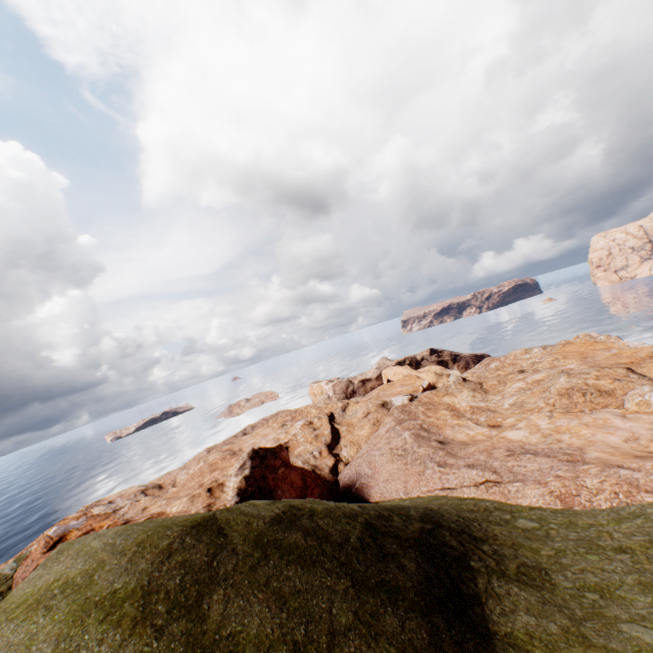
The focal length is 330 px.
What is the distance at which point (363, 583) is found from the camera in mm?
9625

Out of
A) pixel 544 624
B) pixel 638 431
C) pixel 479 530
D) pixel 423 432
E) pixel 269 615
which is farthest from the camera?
pixel 423 432

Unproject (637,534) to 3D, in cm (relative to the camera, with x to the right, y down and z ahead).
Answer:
(1412, 943, 1484)

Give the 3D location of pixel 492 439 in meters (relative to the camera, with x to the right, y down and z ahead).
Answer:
(15.62, 10.62, 30.77)

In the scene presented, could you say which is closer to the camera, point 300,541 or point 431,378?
point 300,541

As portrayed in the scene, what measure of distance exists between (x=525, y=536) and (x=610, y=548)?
3.29 m

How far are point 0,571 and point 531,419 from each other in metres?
44.1

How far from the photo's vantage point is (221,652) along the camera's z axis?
7230 mm

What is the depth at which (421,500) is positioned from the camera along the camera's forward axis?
982 inches

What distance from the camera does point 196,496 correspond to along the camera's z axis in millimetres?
21891

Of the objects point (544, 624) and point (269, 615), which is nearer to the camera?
point (269, 615)

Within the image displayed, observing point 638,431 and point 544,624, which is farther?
point 638,431

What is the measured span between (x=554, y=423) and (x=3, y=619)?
35.2 m

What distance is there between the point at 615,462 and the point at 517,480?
581 cm

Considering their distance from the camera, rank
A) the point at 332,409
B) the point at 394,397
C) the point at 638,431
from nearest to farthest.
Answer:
the point at 638,431 → the point at 394,397 → the point at 332,409

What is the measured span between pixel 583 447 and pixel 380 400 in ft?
103

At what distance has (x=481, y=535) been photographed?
1531cm

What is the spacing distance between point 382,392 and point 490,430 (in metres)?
35.9

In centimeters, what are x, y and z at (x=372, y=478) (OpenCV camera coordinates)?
(492, 1605, 3459)

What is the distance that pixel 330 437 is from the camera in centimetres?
4897

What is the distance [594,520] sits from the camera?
55.6 feet

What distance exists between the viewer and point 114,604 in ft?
25.9

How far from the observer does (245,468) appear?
24.9 meters
